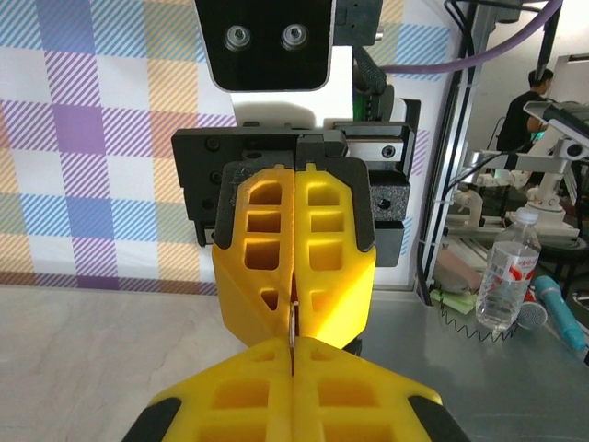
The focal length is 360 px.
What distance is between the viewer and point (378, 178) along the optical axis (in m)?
0.159

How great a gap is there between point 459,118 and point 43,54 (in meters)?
0.744

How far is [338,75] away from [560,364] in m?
0.688

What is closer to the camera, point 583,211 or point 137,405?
point 137,405

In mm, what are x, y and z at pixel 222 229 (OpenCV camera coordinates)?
(-21, 2, 113)

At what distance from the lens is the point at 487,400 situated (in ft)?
1.665

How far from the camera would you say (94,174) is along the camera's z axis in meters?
0.701

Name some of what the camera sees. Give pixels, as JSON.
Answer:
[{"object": "keyring", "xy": [292, 324]}]

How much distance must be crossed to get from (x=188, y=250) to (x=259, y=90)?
67.3 centimetres

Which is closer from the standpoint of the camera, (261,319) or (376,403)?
(376,403)

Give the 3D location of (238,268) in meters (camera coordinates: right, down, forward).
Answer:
(-0.015, 0.013, 0.104)

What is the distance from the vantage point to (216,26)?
0.110 meters

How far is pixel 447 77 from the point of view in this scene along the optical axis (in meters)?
0.646

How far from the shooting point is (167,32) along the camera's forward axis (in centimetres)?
61.3

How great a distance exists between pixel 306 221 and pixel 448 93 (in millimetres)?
654

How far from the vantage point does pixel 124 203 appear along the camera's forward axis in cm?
72.3

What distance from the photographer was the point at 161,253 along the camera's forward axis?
763 millimetres

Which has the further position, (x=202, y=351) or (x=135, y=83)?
(x=135, y=83)
